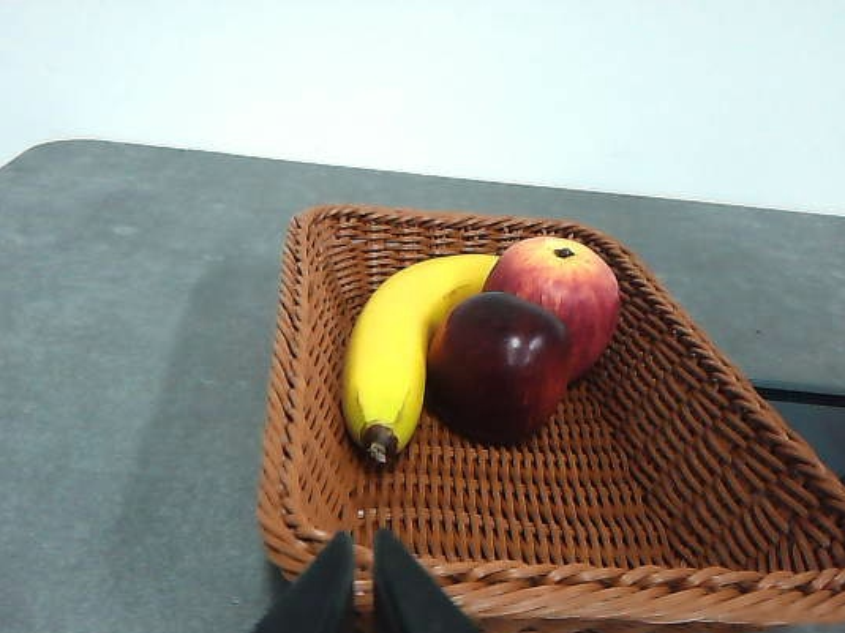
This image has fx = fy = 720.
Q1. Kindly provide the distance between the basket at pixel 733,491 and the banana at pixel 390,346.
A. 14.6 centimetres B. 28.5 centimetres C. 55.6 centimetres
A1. A. 14.6 centimetres

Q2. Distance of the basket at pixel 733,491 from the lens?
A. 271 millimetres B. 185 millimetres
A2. A. 271 millimetres

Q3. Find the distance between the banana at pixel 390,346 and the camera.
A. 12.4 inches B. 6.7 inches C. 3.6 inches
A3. A. 12.4 inches

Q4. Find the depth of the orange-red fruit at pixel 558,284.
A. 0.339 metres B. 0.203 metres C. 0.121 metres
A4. A. 0.339 metres

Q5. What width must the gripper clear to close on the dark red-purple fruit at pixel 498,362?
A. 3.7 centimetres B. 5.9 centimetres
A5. B. 5.9 centimetres

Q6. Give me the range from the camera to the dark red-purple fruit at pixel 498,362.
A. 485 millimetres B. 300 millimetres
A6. B. 300 millimetres

